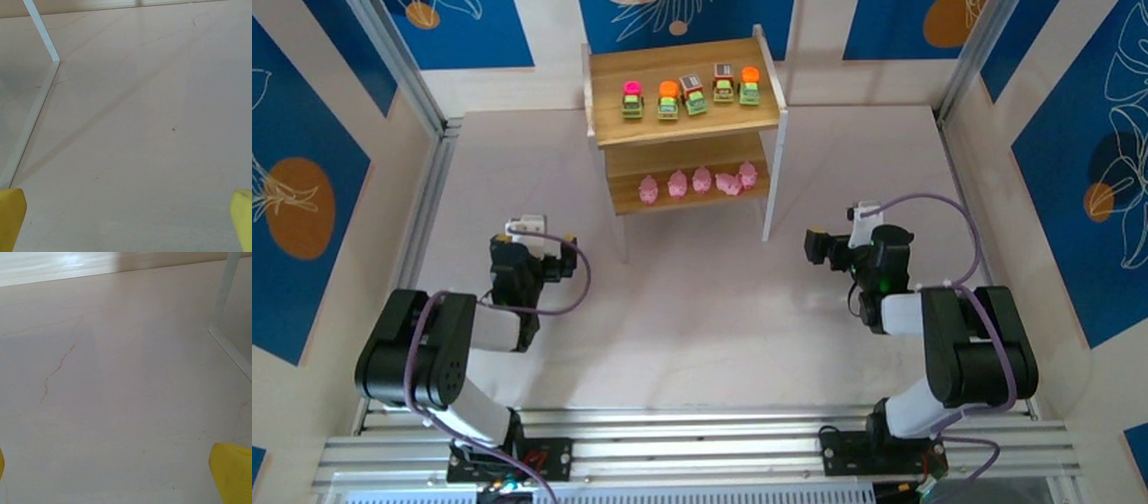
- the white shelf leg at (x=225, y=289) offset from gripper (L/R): 12.7 centimetres to the right
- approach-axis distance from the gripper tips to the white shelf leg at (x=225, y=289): 16.7 centimetres
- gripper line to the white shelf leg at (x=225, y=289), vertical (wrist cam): 6.3 centimetres up
